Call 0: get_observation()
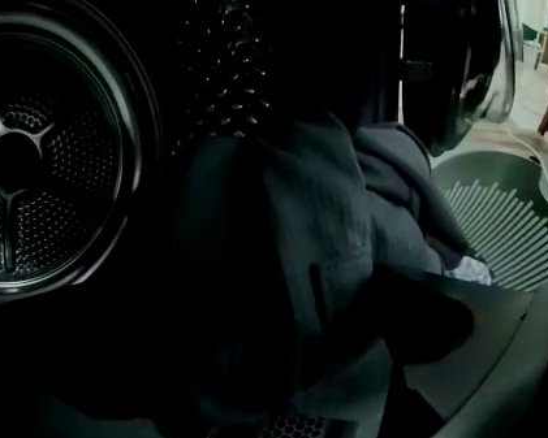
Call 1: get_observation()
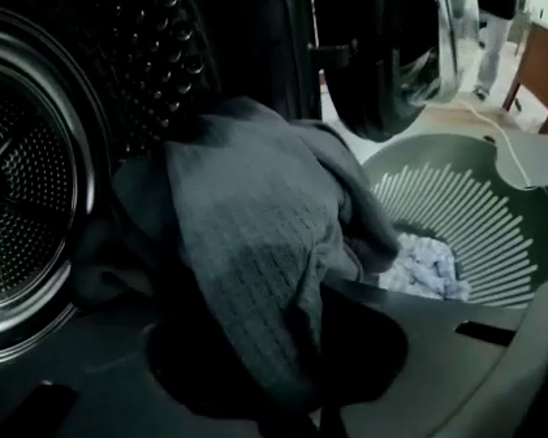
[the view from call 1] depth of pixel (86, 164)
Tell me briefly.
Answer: Looks like 300 mm.
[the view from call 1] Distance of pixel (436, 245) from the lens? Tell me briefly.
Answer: About 383 mm from the camera.
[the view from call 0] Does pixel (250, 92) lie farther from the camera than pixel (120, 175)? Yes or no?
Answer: No.
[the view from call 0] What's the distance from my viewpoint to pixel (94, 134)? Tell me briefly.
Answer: Roughly 267 mm from the viewpoint.
